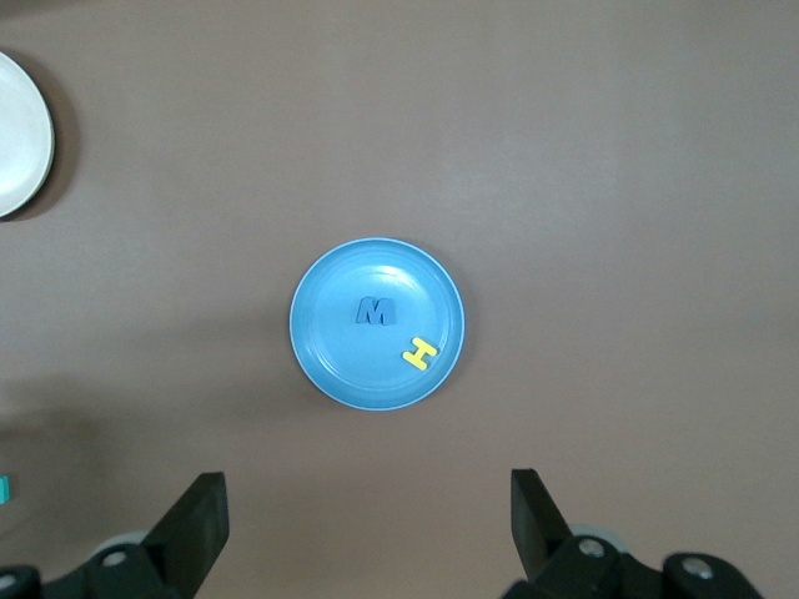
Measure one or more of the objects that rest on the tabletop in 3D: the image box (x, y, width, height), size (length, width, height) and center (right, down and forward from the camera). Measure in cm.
1. blue plate: [290, 238, 174, 173]; [19.5, 19.1, 1.8]; [-2.5, 2.9, 55.9] cm

